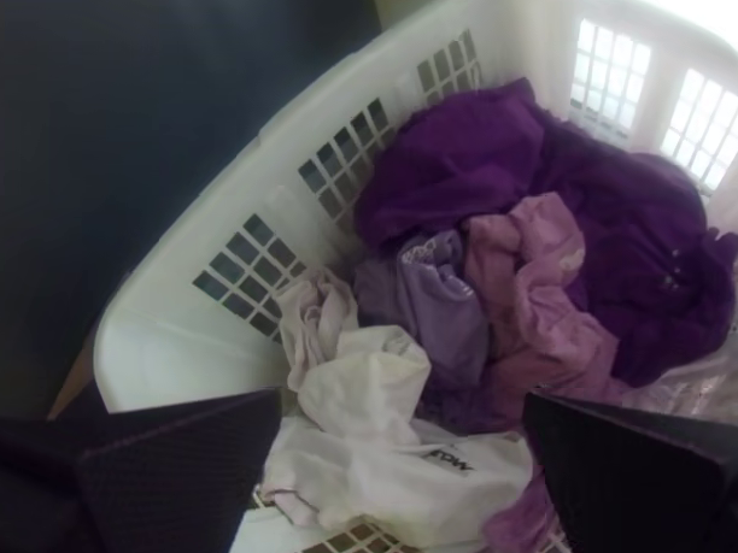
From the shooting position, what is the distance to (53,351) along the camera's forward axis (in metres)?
0.376

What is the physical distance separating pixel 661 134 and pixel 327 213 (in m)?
0.350

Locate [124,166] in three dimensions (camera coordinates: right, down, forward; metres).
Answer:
(-0.256, -0.116, 0.371)

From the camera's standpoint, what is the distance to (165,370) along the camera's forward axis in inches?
12.20

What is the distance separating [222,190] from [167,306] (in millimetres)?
106

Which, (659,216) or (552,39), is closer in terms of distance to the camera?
(659,216)

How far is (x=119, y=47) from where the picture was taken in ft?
1.015

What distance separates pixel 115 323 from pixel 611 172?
432mm

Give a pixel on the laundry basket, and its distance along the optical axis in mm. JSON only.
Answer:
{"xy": [177, 348], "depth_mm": 328}

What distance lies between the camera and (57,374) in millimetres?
387

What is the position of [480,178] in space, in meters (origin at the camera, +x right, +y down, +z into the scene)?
(0.087, -0.078, 0.315)

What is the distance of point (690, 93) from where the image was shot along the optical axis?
0.922ft

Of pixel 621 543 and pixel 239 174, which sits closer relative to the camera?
pixel 621 543

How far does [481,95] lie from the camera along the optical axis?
0.362 metres

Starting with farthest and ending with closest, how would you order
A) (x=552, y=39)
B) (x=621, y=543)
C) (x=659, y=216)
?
1. (x=552, y=39)
2. (x=659, y=216)
3. (x=621, y=543)

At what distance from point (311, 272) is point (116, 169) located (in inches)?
9.33

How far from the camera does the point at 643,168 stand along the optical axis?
0.978ft

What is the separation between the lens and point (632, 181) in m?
0.300
